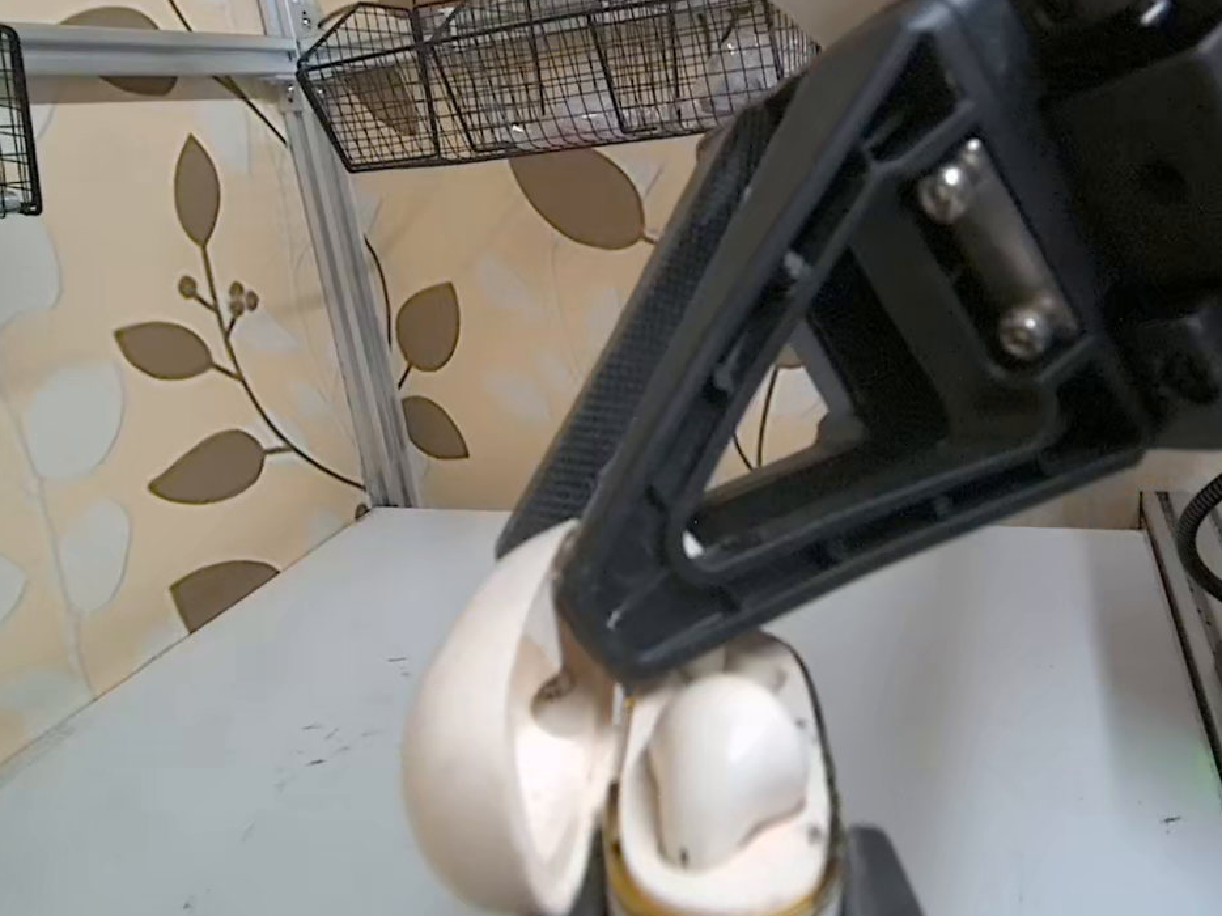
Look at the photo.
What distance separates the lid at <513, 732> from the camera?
around 3.0 inches
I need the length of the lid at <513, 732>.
around 1.5 inches
